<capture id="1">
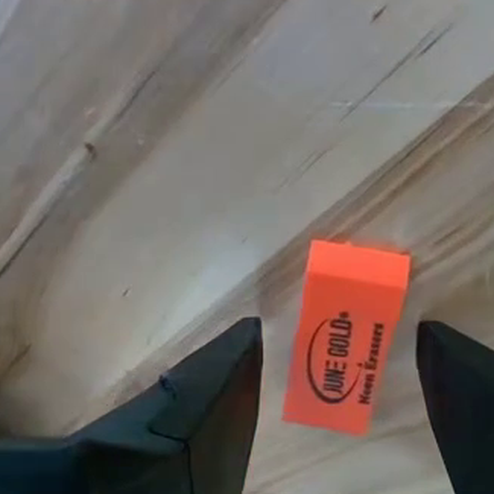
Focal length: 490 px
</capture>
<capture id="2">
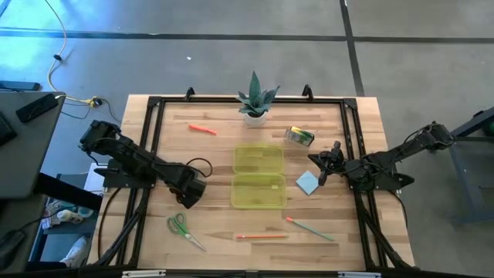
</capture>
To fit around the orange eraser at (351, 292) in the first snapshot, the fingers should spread 20 mm.
